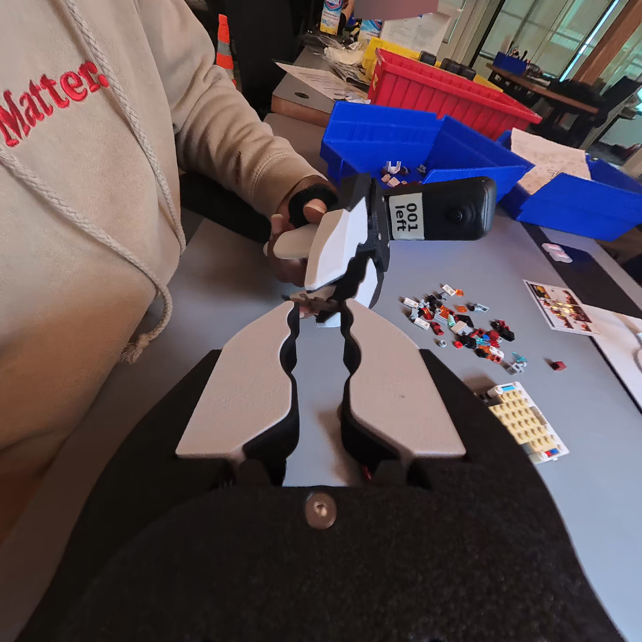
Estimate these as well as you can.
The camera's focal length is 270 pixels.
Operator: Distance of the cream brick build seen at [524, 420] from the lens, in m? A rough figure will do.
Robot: 0.23 m
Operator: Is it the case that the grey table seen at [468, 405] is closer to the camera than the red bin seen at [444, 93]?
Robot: yes
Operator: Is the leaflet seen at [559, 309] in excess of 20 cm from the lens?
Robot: yes
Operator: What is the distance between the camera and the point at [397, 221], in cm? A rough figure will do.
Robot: 24 cm
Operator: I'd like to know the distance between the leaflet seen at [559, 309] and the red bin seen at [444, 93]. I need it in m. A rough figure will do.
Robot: 0.58 m
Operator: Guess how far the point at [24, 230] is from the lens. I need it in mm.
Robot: 132 mm
